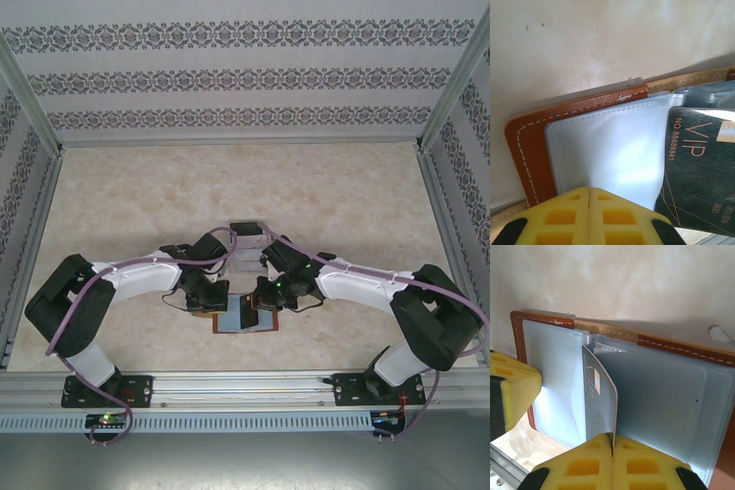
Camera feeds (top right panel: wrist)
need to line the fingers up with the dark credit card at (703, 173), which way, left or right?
right
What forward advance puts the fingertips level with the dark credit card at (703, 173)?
about 13 mm
